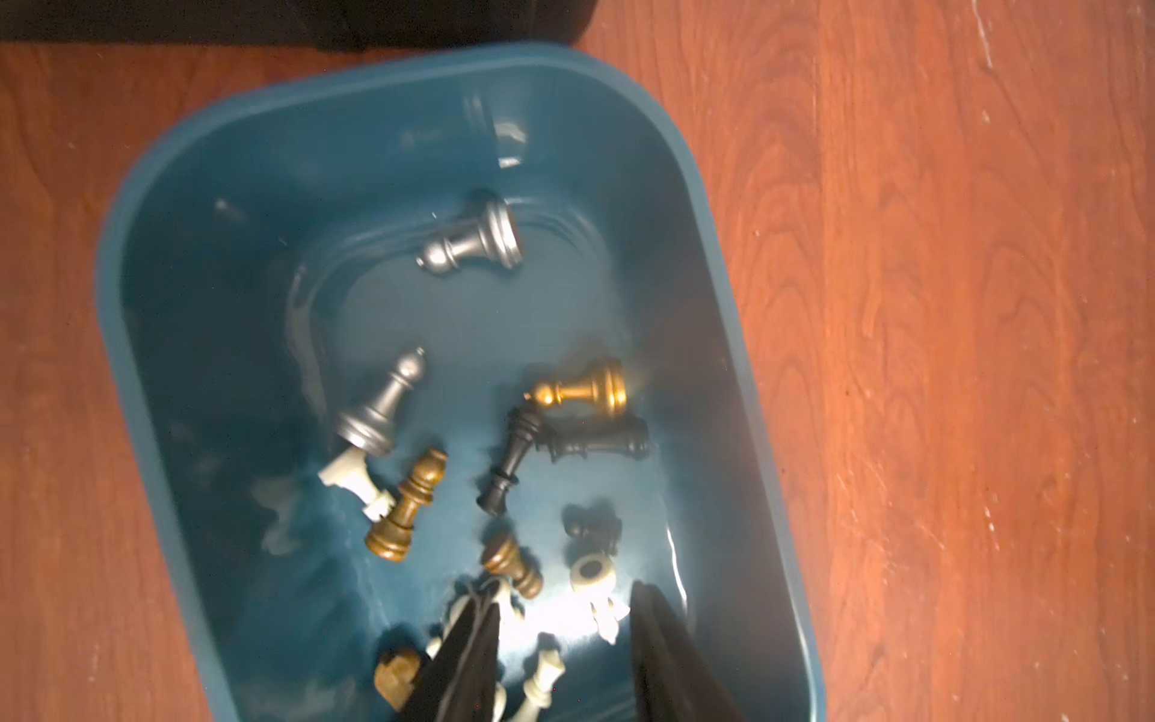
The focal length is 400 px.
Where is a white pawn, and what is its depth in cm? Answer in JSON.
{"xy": [346, 472], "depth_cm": 15.5}
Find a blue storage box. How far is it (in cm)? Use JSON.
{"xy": [266, 296], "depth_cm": 15.2}
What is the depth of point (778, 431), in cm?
20.0
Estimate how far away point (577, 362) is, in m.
0.180
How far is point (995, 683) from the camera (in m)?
0.217
